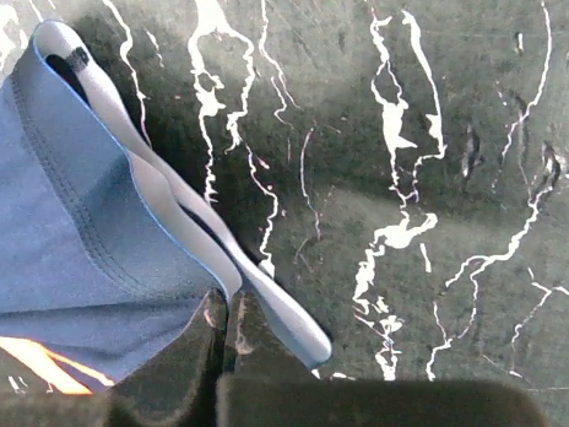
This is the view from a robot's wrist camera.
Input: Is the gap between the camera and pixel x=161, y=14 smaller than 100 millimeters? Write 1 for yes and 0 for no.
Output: 0
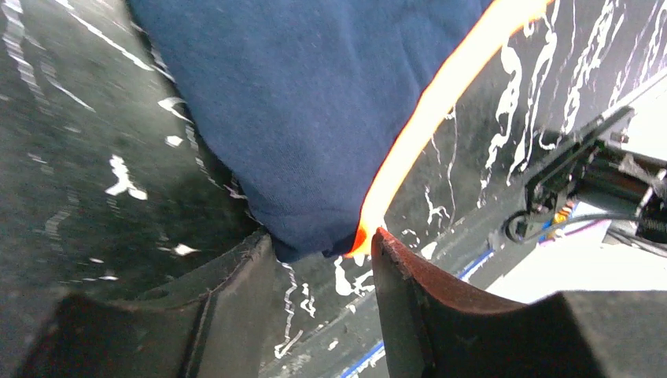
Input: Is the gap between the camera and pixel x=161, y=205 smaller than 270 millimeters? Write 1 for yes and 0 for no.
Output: 1
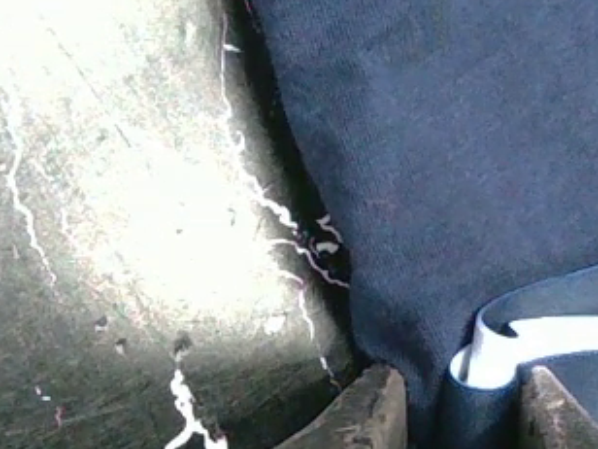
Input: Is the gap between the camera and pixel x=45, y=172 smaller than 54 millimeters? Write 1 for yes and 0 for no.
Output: 0
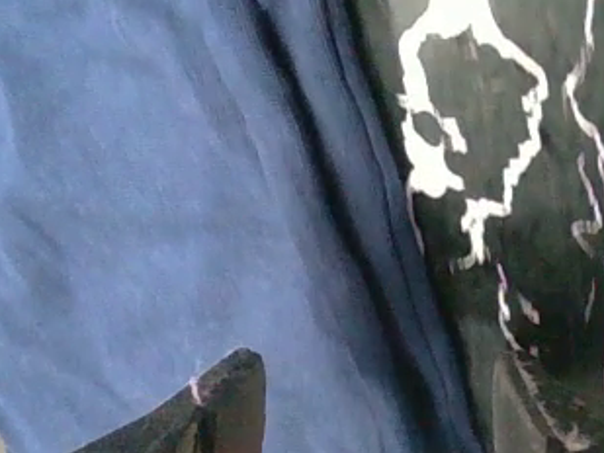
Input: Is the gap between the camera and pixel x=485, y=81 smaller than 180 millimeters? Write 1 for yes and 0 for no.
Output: 1
